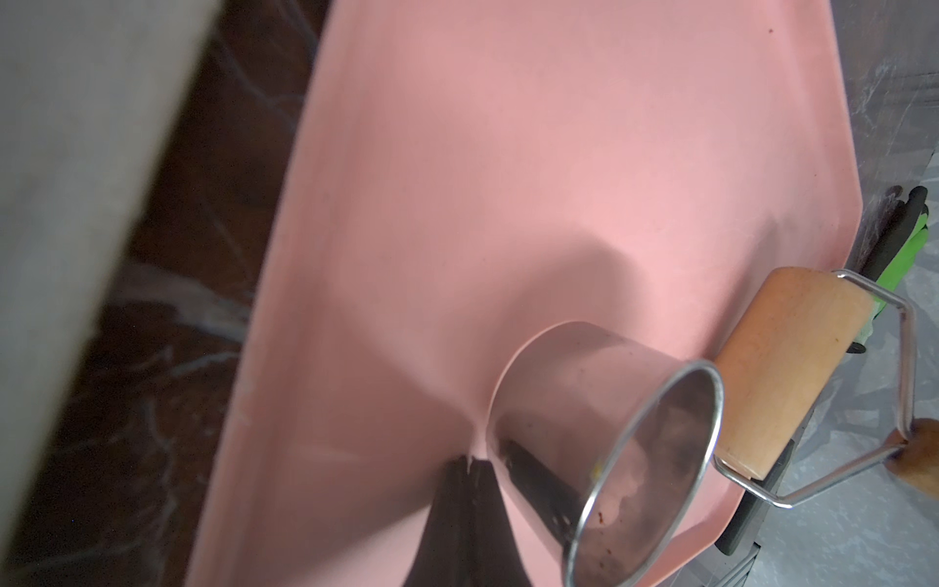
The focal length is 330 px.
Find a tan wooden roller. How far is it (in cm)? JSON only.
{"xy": [807, 314], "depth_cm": 15.3}
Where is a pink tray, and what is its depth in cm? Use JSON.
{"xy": [552, 162], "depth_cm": 8.2}
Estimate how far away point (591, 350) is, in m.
0.088
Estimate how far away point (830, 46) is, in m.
0.130
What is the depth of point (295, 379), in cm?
6.4
